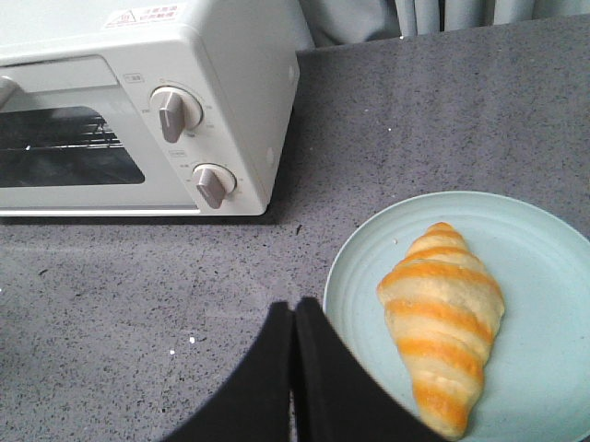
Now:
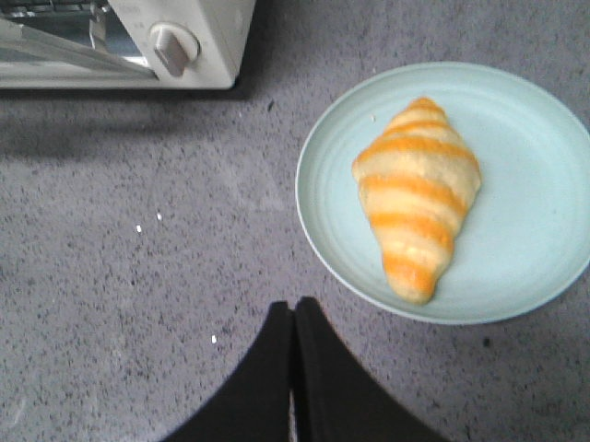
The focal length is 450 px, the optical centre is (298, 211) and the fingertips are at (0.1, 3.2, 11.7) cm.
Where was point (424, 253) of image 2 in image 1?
[454, 383]
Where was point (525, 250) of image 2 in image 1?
[557, 379]
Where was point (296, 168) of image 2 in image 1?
[323, 290]
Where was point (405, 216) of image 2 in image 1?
[432, 344]
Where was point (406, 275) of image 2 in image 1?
[437, 407]
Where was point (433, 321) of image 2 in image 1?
out of view
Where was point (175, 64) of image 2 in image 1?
[214, 197]
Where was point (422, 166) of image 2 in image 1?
[445, 293]
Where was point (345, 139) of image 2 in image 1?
[369, 262]
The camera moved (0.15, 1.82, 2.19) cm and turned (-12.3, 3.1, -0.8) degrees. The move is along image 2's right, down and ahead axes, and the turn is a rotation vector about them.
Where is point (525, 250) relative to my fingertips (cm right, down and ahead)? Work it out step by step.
Same point in image 1: (557, 379)
Lens distortion: small, but the parallax is too slight for a reliable depth
Estimated depth ≈ 29.7 cm
Right of the camera ≈ 14.8 cm
Down from the camera ≈ 2.6 cm
From the fingertips = (right, down, depth) − fingertips = (14.8, 2.6, 29.7) − (0.1, 3.2, 11.7) = (14.7, -0.6, 18.0) cm
Between the fingers? no
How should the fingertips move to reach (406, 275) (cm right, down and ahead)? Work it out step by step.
Same point in image 1: (437, 407)
Lens distortion: small, but the parallax is too slight for a reliable depth
Estimated depth ≈ 27.8 cm
Right of the camera = (x − centre x) × depth / focal length = (406 − 298) × 27.8 / 450 = 6.7 cm
Down from the camera = (y − centre y) × depth / focal length = (275 − 211) × 27.8 / 450 = 4.0 cm
From the fingertips = (right, down, depth) − fingertips = (6.7, 4.0, 27.8) − (0.1, 3.2, 11.7) = (6.6, 0.8, 16.1) cm
Between the fingers? no
